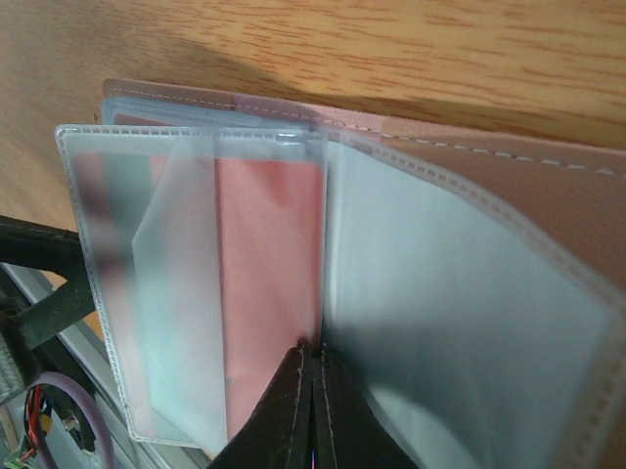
What depth would a depth sensor at the camera report for the surface at x=201, y=403? (Unit: millimeters) Return JSON.
Answer:
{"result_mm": 106}
What is the depth value of the surface at x=213, y=306? (Unit: millimeters) Return JSON.
Answer:
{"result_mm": 92}
Does the camera see the surface at x=451, y=286 at a greater distance than the surface at x=310, y=342? Return JSON.
Answer:
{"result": false}
How far is the surface at x=472, y=221 from me, looking through this camera? (Unit: millimeters) Return JSON.
Answer:
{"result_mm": 62}
Judging from the image, how far is the surface at x=201, y=403 from the surface at x=310, y=342? (Unit: millimeters) Return JSON.
Answer:
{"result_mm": 41}
Using depth, how far is the surface at x=297, y=128 from the surface at x=451, y=286? (Unit: millimeters) Return JSON.
Answer:
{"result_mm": 43}
